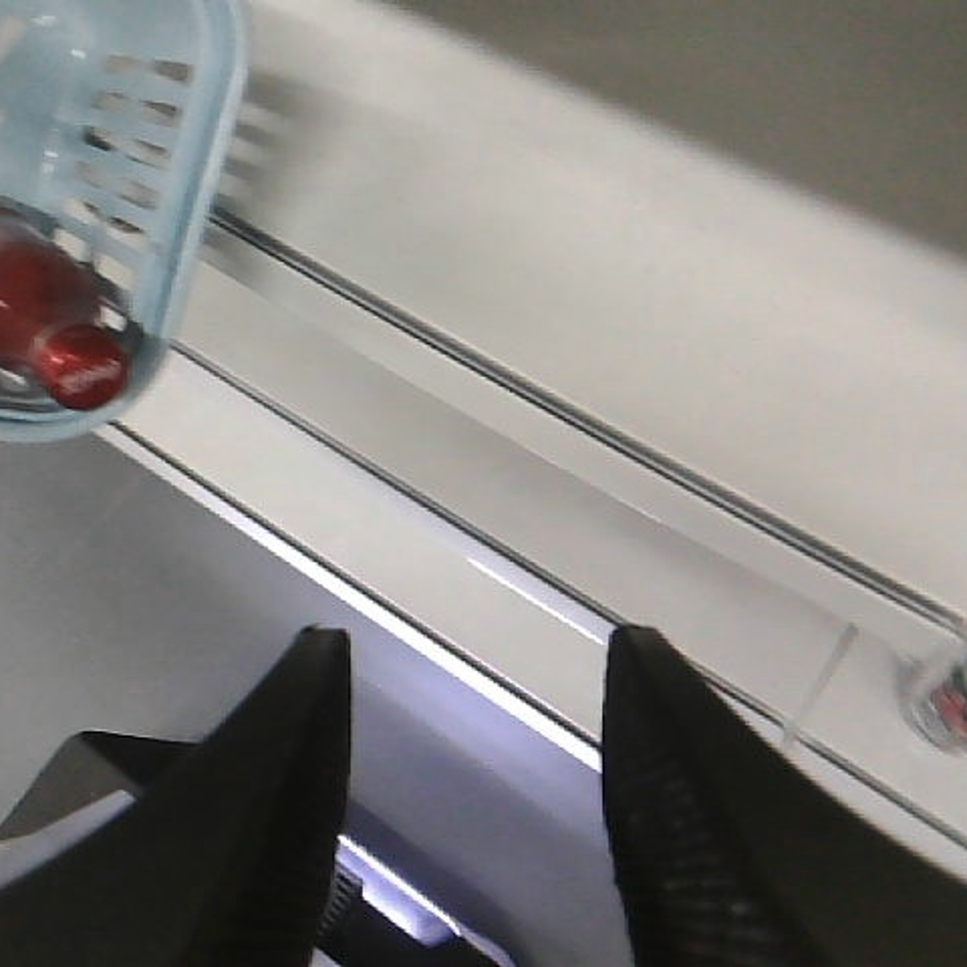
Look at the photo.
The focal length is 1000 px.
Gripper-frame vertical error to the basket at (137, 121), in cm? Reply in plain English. The up/down move of the end effector in its own frame that lines it up with the basket at (137, 121) is 4.7 cm up.
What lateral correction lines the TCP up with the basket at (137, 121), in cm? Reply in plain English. Measured sideways from the fingers, the position of the basket at (137, 121) is 13.8 cm to the left.
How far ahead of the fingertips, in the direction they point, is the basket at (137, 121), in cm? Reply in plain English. The approach-axis offset between the TCP and the basket at (137, 121) is 33.5 cm.
